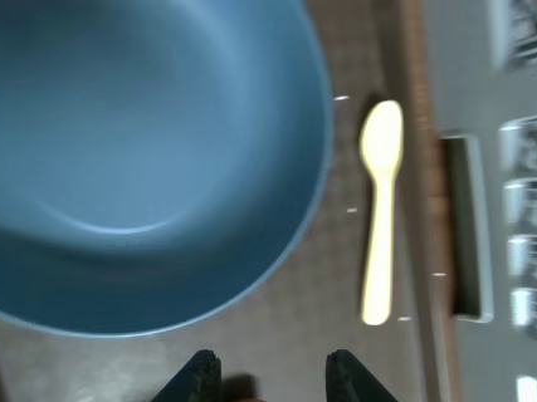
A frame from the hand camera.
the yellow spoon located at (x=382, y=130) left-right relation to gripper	Right
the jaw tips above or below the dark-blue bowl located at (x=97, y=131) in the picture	Below
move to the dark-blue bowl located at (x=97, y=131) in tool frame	Left: 0.088 m / up: 0.024 m / forward: 0.140 m
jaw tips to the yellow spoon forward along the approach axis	0.218 m
